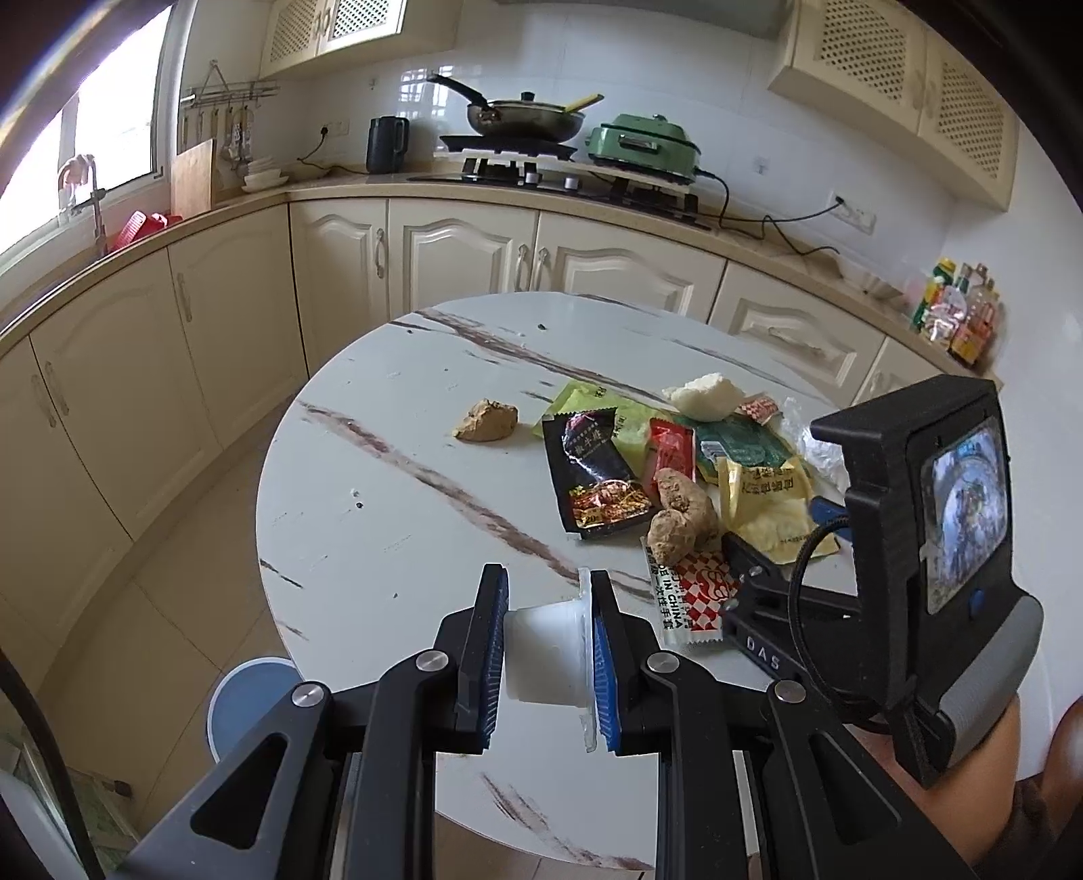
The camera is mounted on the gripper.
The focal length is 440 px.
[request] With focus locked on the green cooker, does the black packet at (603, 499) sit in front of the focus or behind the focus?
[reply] In front of the focus.
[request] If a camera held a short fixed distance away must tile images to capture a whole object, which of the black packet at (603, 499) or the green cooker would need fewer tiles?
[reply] The black packet.
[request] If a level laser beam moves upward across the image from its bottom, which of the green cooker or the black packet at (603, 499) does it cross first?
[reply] The black packet.
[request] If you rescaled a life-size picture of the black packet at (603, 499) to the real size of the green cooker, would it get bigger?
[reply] Yes.
